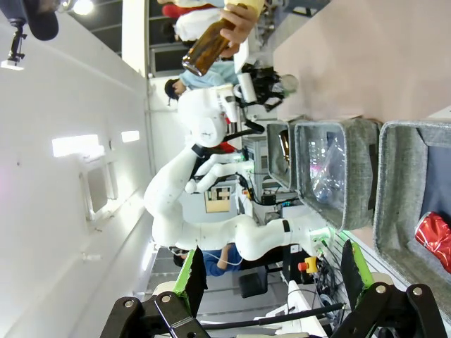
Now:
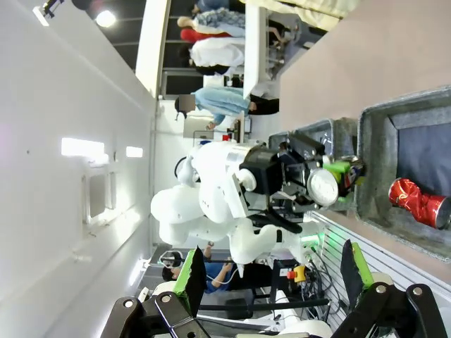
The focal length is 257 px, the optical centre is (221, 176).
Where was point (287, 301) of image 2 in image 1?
[299, 292]
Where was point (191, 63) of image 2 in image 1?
[177, 38]
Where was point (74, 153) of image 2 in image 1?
[67, 153]
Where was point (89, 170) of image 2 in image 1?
[85, 165]
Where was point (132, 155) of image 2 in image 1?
[128, 139]
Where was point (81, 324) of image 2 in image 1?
[99, 322]
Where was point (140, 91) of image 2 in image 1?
[129, 74]
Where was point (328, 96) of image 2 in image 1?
[334, 83]
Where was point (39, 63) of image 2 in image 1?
[15, 70]
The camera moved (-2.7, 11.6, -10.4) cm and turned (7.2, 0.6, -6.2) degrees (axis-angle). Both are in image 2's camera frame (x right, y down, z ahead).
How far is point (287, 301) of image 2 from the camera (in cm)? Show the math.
Match in image 1: (299, 292)
Lens distortion: too large to triangulate
Depth ≈ 111.5 cm
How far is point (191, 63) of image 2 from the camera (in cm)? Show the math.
Match in image 1: (177, 38)
Lens distortion: too large to triangulate
Depth ≈ 438.8 cm
